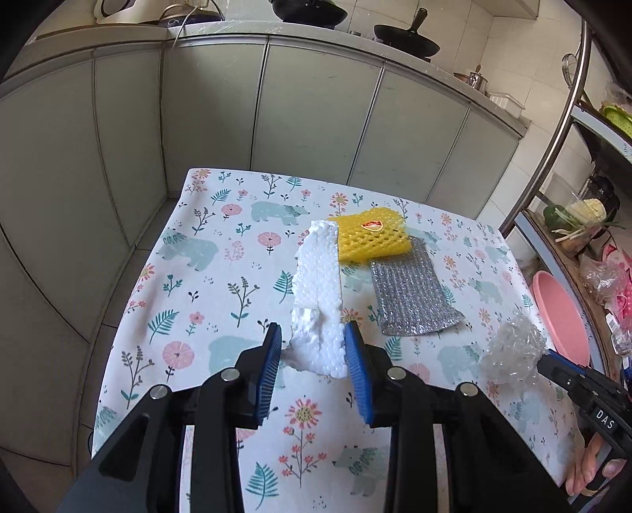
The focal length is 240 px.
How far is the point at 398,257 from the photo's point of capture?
245 millimetres

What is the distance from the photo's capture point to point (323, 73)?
0.614 meters

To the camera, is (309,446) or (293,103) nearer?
(309,446)

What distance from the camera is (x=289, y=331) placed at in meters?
0.175

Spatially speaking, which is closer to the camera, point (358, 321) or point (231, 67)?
point (358, 321)

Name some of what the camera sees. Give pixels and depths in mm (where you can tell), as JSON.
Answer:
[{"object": "floral tablecloth", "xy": [221, 284], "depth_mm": 188}, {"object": "silver bubble mailer", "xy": [413, 296], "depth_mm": 214}, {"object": "metal rack", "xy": [563, 125]}, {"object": "yellow foam net", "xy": [371, 237]}]

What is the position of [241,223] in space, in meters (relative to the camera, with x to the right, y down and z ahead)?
(-0.075, -0.047, 0.240)

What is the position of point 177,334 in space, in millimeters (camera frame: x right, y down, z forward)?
(-97, 47, 150)

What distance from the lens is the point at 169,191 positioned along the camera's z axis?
901 mm

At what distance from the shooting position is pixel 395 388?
0.072 m

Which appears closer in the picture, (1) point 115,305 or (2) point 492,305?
(2) point 492,305

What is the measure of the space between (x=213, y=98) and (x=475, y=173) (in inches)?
45.27

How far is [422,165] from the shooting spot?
2.926ft

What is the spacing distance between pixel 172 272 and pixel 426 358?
22.5 cm

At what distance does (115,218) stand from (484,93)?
1679 mm

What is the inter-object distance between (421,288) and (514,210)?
58.7cm

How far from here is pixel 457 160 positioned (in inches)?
33.75

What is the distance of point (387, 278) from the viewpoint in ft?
0.722
